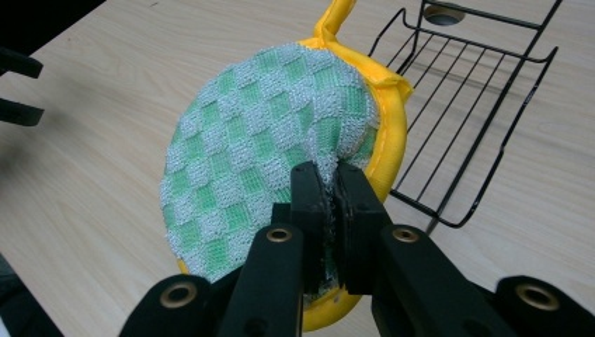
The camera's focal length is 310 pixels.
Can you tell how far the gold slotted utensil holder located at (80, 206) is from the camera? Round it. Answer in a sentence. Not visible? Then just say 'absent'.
absent
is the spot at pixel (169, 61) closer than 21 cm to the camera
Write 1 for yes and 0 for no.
0
